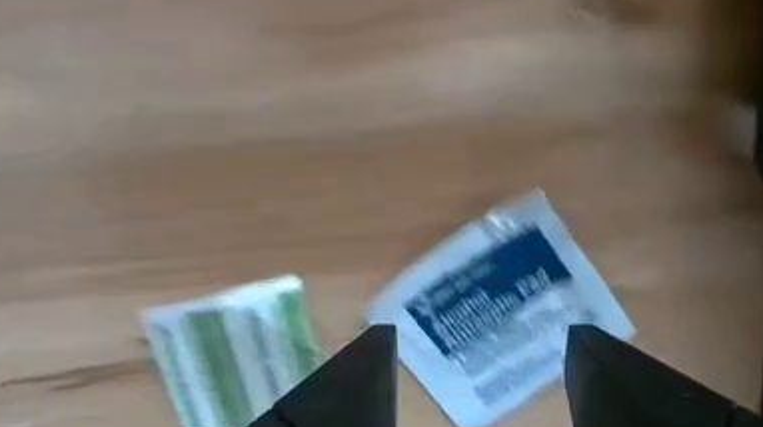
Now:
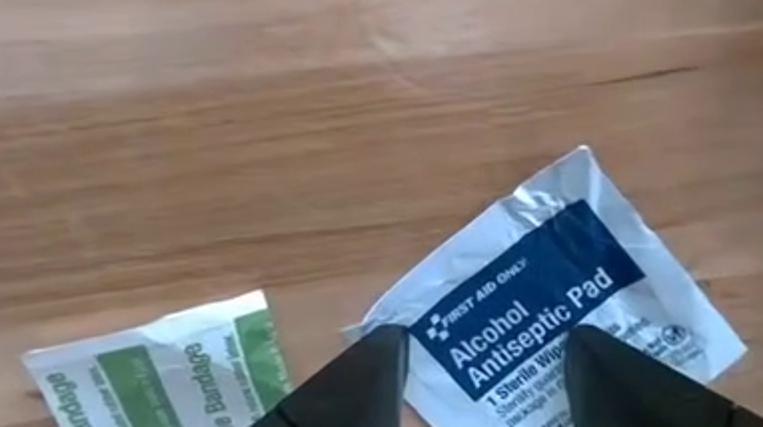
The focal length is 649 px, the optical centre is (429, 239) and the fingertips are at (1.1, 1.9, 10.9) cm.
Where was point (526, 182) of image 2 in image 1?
[495, 209]
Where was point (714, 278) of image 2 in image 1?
[629, 283]
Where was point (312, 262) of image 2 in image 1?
[338, 256]
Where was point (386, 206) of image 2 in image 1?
[394, 221]
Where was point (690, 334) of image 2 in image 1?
[597, 318]
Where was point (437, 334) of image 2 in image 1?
[423, 311]
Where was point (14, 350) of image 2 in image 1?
[136, 309]
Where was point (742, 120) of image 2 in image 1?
[646, 168]
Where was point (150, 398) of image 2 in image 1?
[221, 348]
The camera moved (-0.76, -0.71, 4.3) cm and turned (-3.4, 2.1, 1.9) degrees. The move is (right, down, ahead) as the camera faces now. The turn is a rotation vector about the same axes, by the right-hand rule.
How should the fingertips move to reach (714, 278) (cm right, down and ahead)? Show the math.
Match in image 1: (629, 283)
Lens distortion: small
Corrected for the turn = (629, 283) rotated by (3.4, -2.1, -1.9) degrees = (604, 238)
Parallax in x = 604 - 714 = -110 px
Pixels from centre = 604 - 429 = 175 px
Depth = (focal length * move right - pixels from centre * move ahead) / parallax = (649 * (-0.76) - 175 * 4.3) / (-110) = (-493.24 - 752.5) / (-110) = -1245.74 / (-110) = 11.3 cm
Right of the camera = (x - centre x) * depth / focal length = (714 - 429) * 11.3 / 649 = 5.0 cm
Down from the camera = (y - centre y) * depth / focal length = (278 - 239) * 11.3 / 649 = 0.7 cm
Offset = (right, down, depth) - fingertips = (5.0, 0.7, 11.3) - (1.1, 1.9, 10.9) = (3.9, -1.2, 0.4) cm
Is that point where the fingertips would close? maybe
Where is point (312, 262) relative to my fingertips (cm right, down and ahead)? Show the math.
Match in image 1: (338, 256)
Lens distortion: small
Corrected for the turn = (338, 256) rotated by (3.4, -2.1, -1.9) degrees = (314, 221)
Parallax in y = 221 - 262 = -41 px
Pixels from centre = 221 - 239 = -18 px
Depth = (focal length * move down - pixels from centre * move ahead) / parallax = (649 * (-0.71) - (-18) * 4.3) / (-41) = (-460.79 - (-77.4)) / (-41) = -383.39 / (-41) = 9.4 cm
Right of the camera = (x - centre x) * depth / focal length = (312 - 429) * 9.4 / 649 = -1.7 cm
Down from the camera = (y - centre y) * depth / focal length = (262 - 239) * 9.4 / 649 = 0.3 cm
Offset = (right, down, depth) - fingertips = (-1.7, 0.3, 9.4) - (1.1, 1.9, 10.9) = (-2.8, -1.6, -1.5) cm
Is that point where the fingertips would close? no
